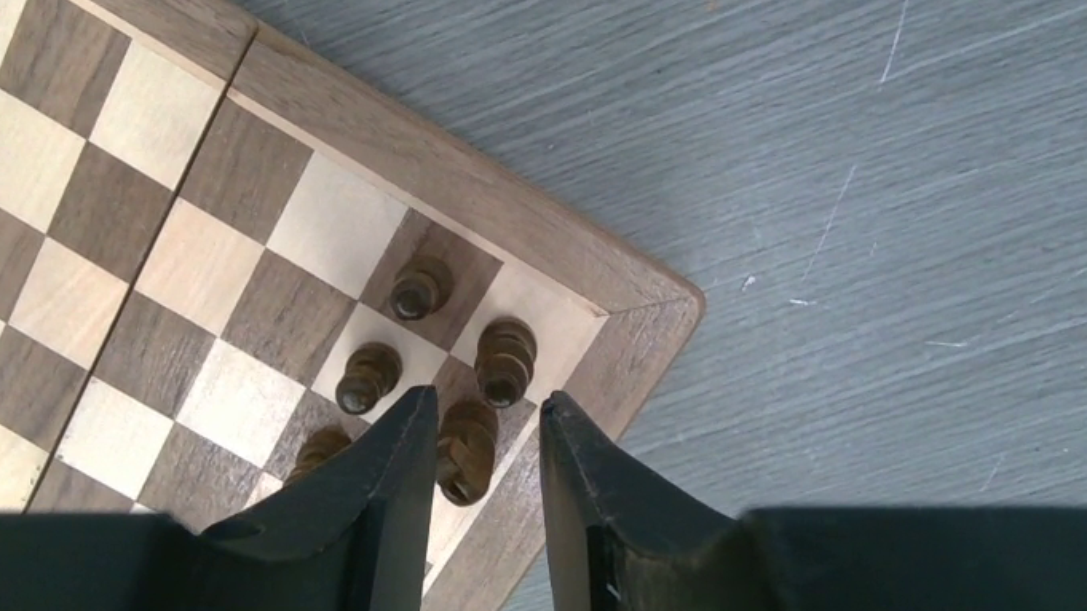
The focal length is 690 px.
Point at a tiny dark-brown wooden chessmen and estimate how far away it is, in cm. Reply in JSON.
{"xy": [508, 348], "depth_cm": 18.3}
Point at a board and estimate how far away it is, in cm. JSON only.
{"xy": [109, 340], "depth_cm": 20.1}
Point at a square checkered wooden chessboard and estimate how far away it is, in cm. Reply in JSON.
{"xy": [42, 177], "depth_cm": 19.2}
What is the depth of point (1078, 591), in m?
0.031
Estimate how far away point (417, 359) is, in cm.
19.8
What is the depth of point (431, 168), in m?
0.187
